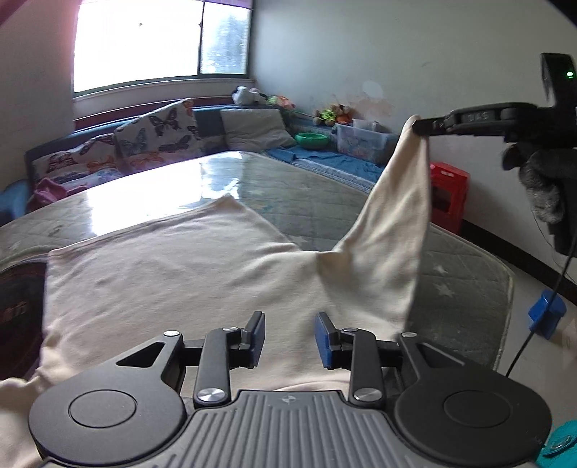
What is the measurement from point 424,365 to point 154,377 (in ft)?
0.26

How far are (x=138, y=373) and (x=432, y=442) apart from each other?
7.9 cm

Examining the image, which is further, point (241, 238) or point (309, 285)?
point (241, 238)

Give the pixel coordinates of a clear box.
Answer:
(364, 142)

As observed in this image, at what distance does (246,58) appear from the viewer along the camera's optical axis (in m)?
2.58

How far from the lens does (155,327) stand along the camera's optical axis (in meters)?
0.19

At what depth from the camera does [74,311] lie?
0.18 metres

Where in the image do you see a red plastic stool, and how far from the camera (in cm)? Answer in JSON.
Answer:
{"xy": [447, 194], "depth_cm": 153.3}

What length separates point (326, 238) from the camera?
329 millimetres

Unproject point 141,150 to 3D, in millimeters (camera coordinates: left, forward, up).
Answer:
(986, 1483, 690)

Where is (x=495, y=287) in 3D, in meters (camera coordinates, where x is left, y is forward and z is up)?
(-0.259, 0.261, -0.042)

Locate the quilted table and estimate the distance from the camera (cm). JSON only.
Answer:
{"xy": [307, 194], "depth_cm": 44.3}

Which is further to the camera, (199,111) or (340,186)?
(199,111)

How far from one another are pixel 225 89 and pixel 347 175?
196.9 centimetres

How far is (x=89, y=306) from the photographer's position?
0.19 m

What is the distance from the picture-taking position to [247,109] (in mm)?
2016

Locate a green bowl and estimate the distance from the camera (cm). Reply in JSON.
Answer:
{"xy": [311, 139], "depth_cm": 200.0}

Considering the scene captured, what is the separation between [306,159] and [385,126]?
0.79m

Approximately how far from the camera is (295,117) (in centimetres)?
233.6

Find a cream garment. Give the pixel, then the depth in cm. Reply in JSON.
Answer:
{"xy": [173, 281], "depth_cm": 23.5}

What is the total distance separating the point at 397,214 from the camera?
0.778 ft
